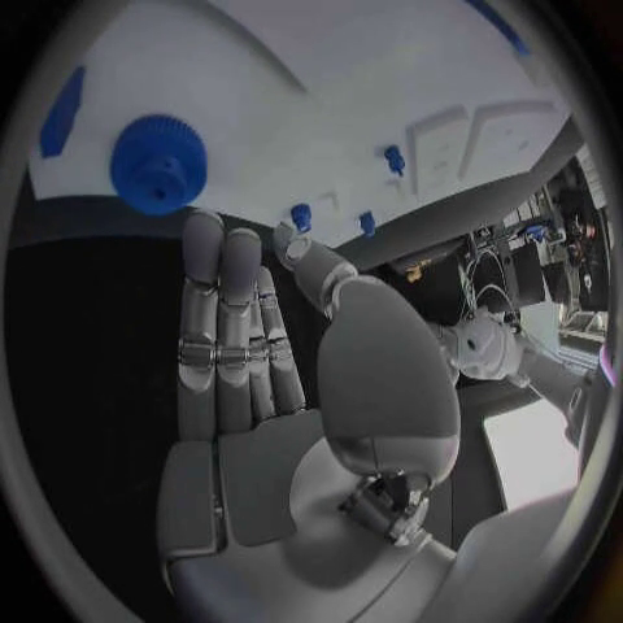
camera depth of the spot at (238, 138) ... 8.1 cm.
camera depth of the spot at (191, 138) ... 6.1 cm.
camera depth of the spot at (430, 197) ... 20.0 cm.
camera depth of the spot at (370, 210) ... 21.5 cm.
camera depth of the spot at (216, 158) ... 8.8 cm.
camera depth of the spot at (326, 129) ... 9.1 cm.
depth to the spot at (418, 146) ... 10.1 cm.
